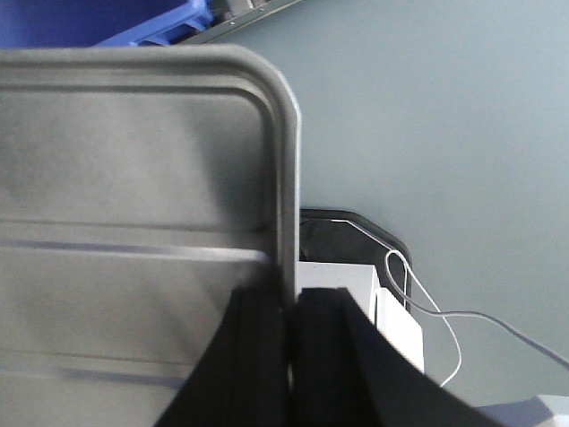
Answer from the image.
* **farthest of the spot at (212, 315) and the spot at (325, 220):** the spot at (325, 220)
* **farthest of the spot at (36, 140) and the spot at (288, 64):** the spot at (288, 64)
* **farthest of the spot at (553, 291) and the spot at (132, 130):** the spot at (553, 291)
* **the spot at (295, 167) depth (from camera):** 12 cm
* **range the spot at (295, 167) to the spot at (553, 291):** 113 cm
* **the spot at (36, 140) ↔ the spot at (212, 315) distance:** 7 cm
